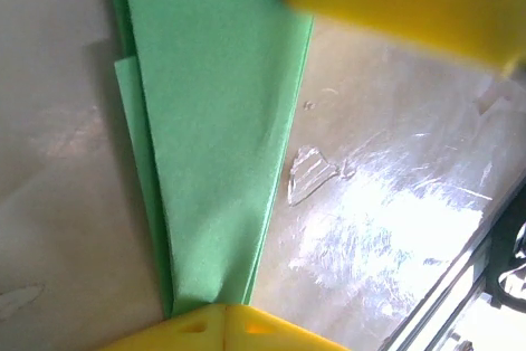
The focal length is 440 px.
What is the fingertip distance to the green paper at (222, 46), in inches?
2.3 in
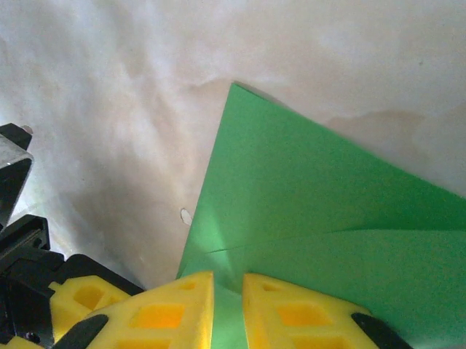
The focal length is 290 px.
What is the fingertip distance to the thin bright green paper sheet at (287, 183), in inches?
1.6 in
